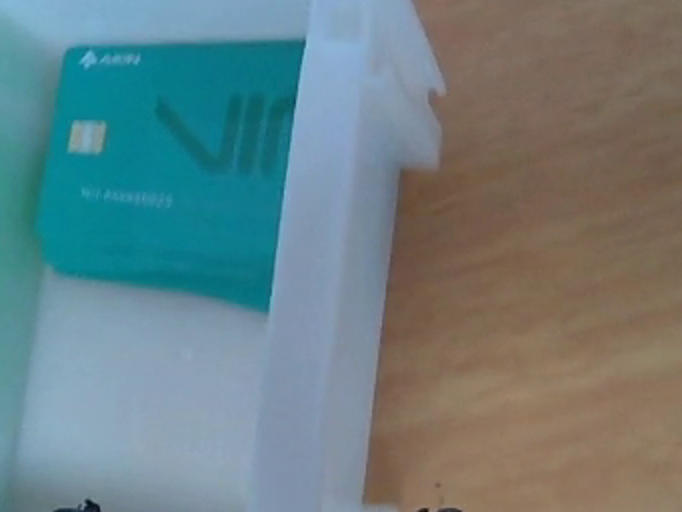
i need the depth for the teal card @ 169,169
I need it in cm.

19.7 centimeters

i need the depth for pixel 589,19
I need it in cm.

19.1 centimeters

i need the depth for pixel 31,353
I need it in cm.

21.0 centimeters

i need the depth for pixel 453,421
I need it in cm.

18.4 centimeters

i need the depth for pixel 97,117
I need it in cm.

20.3 centimeters

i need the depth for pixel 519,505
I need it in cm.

17.7 centimeters

